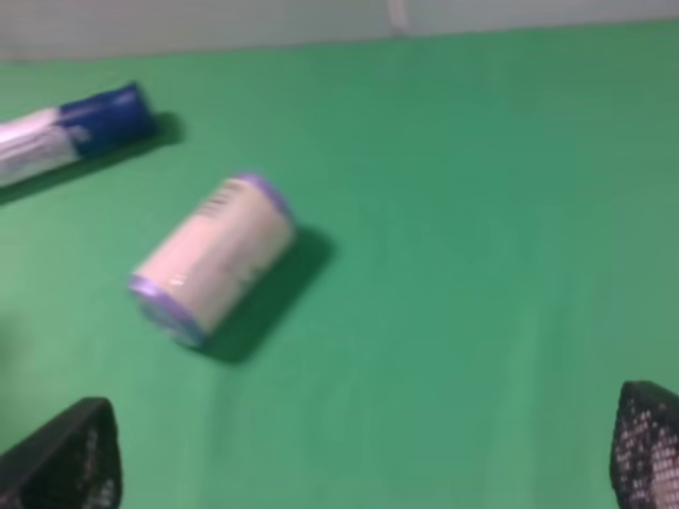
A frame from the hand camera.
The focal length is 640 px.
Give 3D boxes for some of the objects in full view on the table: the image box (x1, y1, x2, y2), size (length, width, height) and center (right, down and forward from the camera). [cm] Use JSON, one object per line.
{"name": "white and purple can", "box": [129, 174, 295, 347], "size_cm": [11.2, 4.9, 6.1], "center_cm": [-7.8, 0.8, 43.4]}

